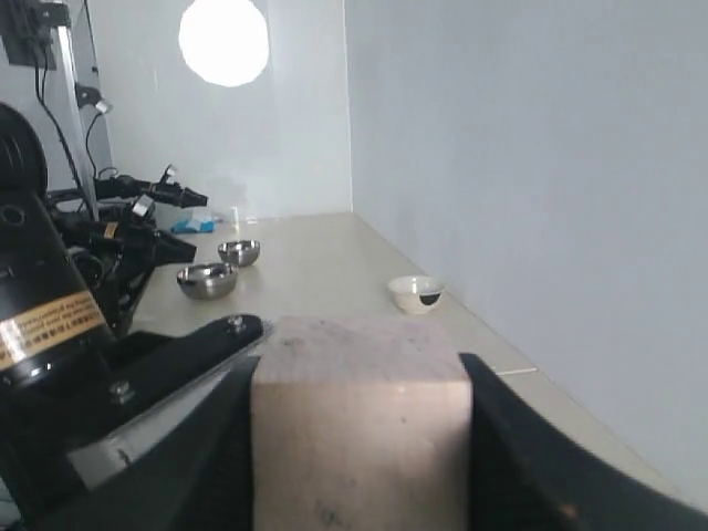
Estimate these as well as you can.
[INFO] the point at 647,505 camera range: 0.2 ft
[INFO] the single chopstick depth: No single chopstick visible
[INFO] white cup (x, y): 417,292
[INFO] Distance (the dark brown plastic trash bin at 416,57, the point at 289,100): Not in frame
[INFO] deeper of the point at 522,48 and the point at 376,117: The point at 376,117
